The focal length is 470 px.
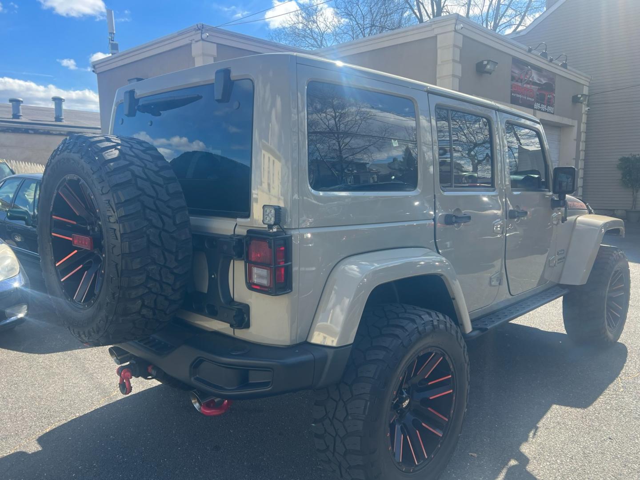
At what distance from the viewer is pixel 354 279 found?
2.10 m

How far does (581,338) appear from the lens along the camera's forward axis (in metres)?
4.25

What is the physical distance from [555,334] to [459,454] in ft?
8.69

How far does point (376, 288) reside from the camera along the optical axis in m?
2.57

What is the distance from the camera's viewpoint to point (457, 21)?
991 cm

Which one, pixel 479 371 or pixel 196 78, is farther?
pixel 479 371

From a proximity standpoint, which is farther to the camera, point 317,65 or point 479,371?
point 479,371

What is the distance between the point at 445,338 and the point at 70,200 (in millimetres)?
1991

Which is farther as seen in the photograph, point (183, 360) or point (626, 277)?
point (626, 277)

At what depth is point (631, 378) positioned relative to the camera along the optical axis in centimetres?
376

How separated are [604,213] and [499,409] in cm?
1596

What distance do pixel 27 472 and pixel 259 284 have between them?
5.76 ft

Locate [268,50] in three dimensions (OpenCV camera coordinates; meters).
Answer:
(-1.34, -4.98, 12.27)

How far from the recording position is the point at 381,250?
239cm

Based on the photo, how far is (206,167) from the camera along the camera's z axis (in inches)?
92.7

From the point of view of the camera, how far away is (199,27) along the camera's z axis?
35.6 ft

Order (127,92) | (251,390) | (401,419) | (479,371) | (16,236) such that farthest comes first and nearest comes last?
(16,236), (479,371), (127,92), (401,419), (251,390)

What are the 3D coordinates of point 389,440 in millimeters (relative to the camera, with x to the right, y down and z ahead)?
(324, 942, 2199)

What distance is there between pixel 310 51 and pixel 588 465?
13.1 metres

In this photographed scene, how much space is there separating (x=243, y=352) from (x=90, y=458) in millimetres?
1372

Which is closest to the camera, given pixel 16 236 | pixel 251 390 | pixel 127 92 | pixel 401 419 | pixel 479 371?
pixel 251 390

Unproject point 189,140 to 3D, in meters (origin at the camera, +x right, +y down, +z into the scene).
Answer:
(-0.69, -0.53, 2.46)

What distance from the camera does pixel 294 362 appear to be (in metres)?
1.97
